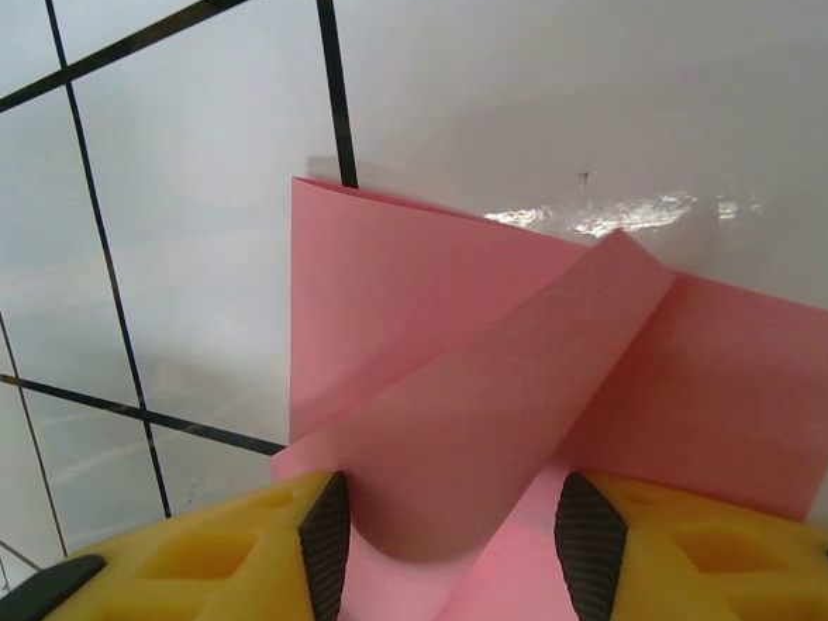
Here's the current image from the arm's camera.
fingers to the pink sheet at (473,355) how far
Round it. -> 1 in
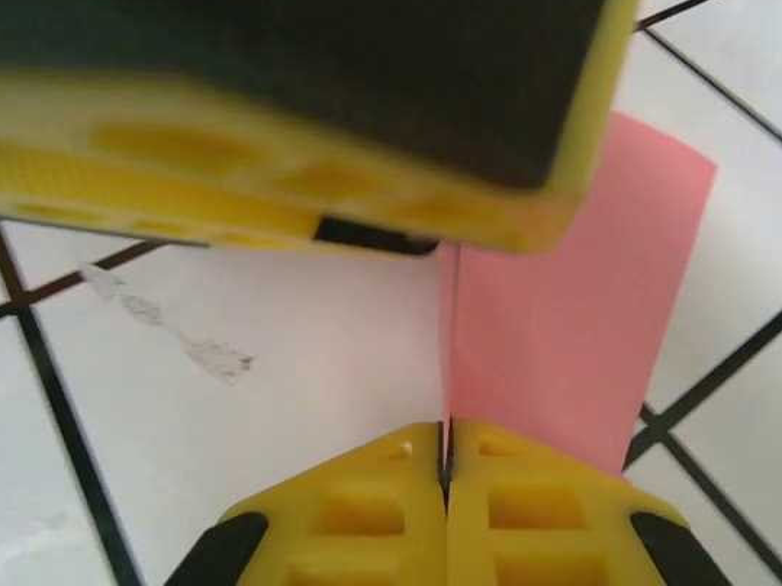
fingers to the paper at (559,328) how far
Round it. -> 2 in
